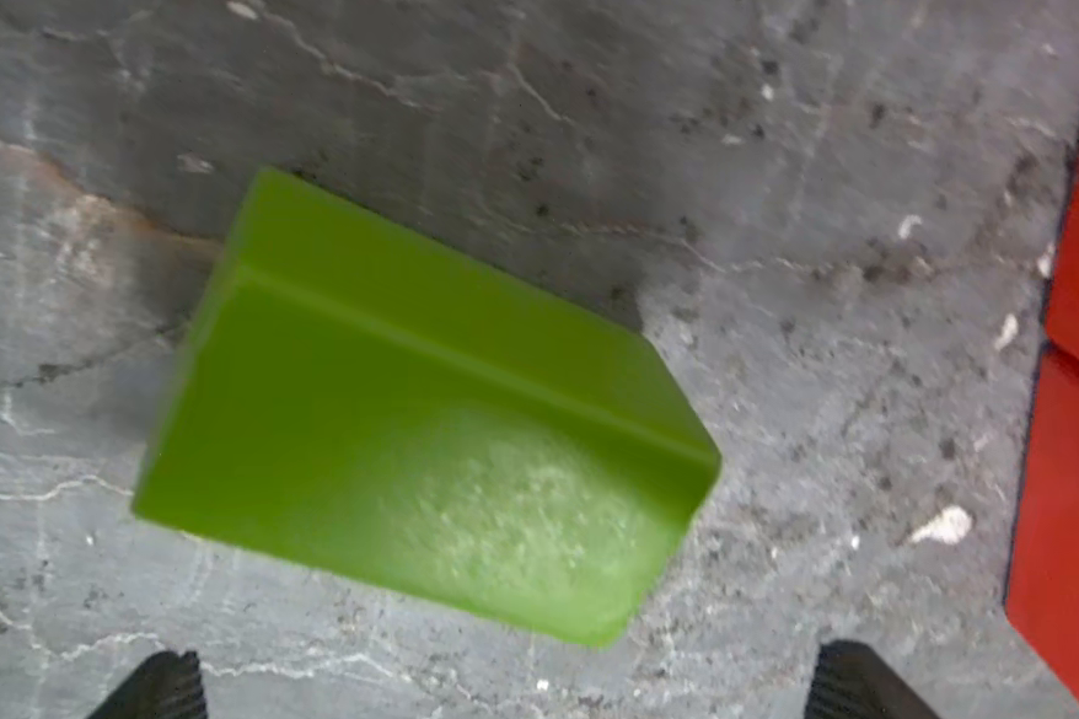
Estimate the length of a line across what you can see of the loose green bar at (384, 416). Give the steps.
True size: about 6.0 cm
Endpoints: (189, 334), (680, 542)
Size in the image = sqrt((680 - 189)^2 + (542 - 334)^2) = 533 px
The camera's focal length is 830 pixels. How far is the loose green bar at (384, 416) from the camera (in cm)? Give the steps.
Distance from the camera = focal length * true size / size in the image = 830 * 6.0 / 533 = 9.3 cm
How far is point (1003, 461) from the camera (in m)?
0.15
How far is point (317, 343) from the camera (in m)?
0.08
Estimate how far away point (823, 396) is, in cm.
13.5
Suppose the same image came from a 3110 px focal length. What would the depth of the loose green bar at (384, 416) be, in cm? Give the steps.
Distance from the camera = focal length * true size / size in the image = 3110 * 6.0 / 533 = 35.0 cm
